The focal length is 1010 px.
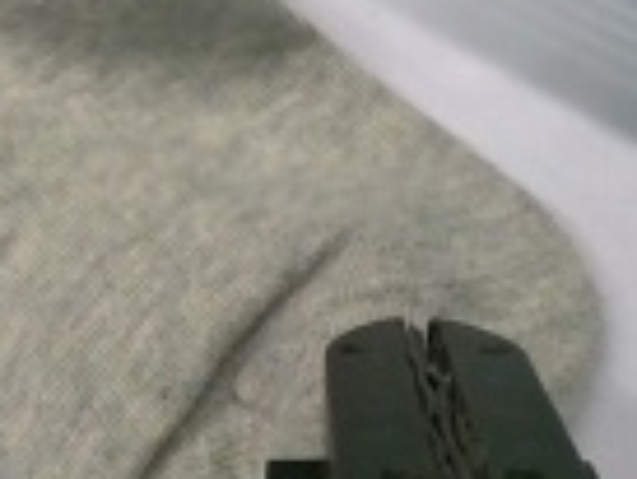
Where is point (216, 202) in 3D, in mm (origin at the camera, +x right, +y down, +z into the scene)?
(-14, -5, 140)

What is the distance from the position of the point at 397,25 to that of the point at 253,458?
0.08 meters

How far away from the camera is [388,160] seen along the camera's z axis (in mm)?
144

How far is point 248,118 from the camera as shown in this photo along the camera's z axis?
5.90 inches

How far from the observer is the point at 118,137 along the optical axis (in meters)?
0.15

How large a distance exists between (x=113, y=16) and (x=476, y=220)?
0.06m

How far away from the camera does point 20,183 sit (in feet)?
0.47

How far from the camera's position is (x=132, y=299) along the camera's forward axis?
0.431ft

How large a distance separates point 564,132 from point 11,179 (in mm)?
79

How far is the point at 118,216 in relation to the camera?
140 mm

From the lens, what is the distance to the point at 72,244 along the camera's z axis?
138 millimetres

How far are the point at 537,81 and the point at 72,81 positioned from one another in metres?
0.07

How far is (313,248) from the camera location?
13.3 centimetres

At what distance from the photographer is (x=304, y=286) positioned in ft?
0.43

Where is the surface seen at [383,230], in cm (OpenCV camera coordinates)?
(0.9, -0.1, 13.5)

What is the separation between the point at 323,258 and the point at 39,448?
0.141 ft

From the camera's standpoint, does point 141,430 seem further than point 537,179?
No

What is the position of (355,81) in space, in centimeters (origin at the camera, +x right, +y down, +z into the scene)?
(0.5, -2.3, 15.1)

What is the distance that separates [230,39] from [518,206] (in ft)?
0.16
